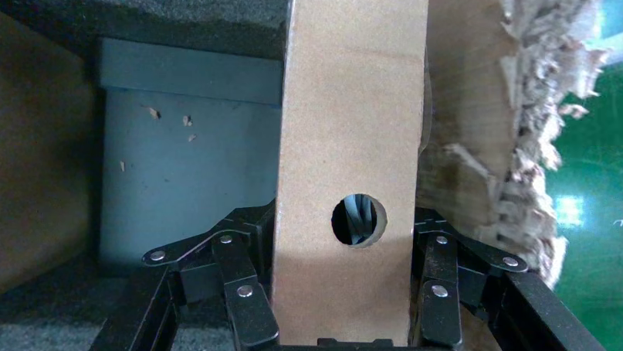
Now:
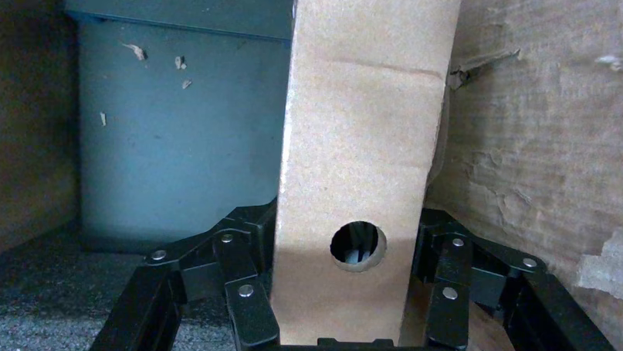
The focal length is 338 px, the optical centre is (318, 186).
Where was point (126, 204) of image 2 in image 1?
[138, 236]
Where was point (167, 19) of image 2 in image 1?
[178, 89]
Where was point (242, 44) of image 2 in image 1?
[237, 106]
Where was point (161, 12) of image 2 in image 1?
[174, 83]
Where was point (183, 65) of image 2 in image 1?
[189, 122]
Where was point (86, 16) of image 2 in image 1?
[114, 87]
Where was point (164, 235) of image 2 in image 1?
hidden
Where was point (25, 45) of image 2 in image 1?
[65, 109]
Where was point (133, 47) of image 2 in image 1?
[149, 109]
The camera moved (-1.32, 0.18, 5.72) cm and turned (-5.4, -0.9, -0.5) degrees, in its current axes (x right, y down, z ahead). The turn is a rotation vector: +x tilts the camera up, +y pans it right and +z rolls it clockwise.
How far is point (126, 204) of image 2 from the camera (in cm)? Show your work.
Same point in image 1: (138, 236)
Lens distortion: small
Corrected for the turn = (138, 236) rotated by (5.4, 0.9, 0.5) degrees = (146, 202)
Disparity in x = 146 - 126 = 20 px
Pixels from centre = 146 - 318 = -172 px
Depth = (focal length * move right - pixels from centre * move ahead) / disparity = (338 * (-1.32) - (-172) * 5.72) / 20 = (-446.16 - (-983.84)) / 20 = 537.68 / 20 = 26.9 cm
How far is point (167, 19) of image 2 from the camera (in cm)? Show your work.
Same point in image 1: (178, 89)
Lens distortion: small
Corrected for the turn = (178, 89) rotated by (5.4, 0.9, 0.5) degrees = (181, 53)
Disparity in y = 53 - 19 = 34 px
Pixels from centre = 53 - 186 = -133 px
Depth = (focal length * move down - pixels from centre * move ahead) / disparity = (338 * 0.18 - (-133) * 5.72) / 34 = (60.84 - (-760.76)) / 34 = 821.6 / 34 = 24.2 cm
